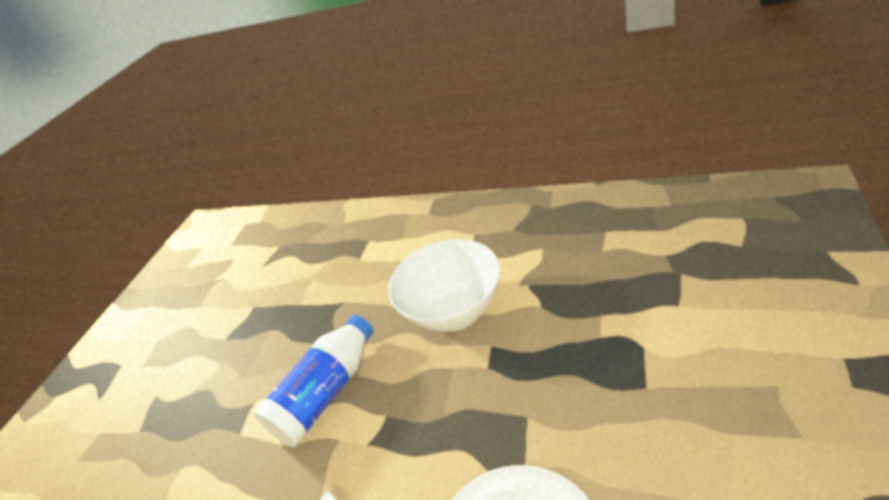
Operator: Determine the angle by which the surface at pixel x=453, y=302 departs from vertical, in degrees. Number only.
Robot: 90
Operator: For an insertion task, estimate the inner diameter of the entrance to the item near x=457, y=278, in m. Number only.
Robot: 0.119
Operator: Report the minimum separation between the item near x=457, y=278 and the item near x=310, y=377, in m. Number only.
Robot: 0.035
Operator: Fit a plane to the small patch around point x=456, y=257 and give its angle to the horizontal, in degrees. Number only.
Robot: 63
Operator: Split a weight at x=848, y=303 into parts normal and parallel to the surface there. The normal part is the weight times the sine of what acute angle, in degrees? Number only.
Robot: 90
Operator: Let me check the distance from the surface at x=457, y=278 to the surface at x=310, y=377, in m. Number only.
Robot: 0.201
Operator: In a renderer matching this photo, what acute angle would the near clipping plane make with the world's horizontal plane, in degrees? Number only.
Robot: 51
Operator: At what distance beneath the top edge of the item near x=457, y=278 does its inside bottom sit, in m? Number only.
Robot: 0.053
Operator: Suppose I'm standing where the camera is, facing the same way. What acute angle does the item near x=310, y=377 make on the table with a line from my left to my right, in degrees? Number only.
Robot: 57
